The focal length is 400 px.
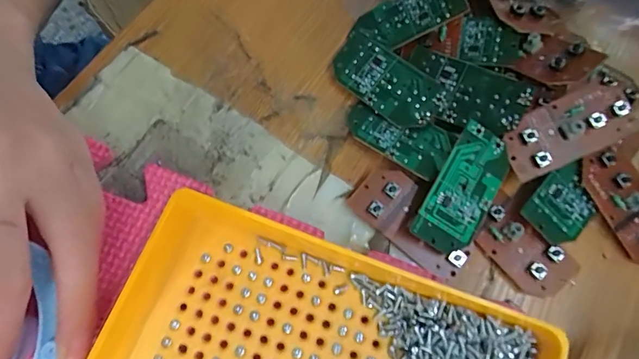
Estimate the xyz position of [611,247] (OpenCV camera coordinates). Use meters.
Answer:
(0.138, 0.032, 0.191)

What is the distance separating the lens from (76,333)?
14.6 cm

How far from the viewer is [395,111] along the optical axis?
0.203 metres

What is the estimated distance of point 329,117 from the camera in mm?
211

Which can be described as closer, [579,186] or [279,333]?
[279,333]

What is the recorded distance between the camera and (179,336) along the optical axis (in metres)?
0.158

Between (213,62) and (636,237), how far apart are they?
229mm

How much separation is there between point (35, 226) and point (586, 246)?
0.230 meters

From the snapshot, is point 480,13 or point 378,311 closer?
point 378,311

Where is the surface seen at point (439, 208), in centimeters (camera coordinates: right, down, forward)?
(5.4, 1.3, 18.0)

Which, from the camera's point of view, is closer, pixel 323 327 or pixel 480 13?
pixel 323 327

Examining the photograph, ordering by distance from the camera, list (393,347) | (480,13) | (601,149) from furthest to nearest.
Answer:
(480,13) > (601,149) > (393,347)

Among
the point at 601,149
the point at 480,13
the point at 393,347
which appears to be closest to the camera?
the point at 393,347

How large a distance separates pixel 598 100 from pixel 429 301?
0.420ft

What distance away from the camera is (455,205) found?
182 millimetres

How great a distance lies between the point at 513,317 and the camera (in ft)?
0.458

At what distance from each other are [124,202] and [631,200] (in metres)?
0.236

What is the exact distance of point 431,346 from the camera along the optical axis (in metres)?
0.153

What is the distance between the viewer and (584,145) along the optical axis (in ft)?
0.616

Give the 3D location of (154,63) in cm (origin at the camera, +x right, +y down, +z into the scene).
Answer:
(-9.1, -6.4, 22.1)

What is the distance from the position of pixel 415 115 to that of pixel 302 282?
9.8 centimetres

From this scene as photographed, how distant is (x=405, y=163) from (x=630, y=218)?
10.8 centimetres

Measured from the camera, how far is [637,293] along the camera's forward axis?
18.6 cm
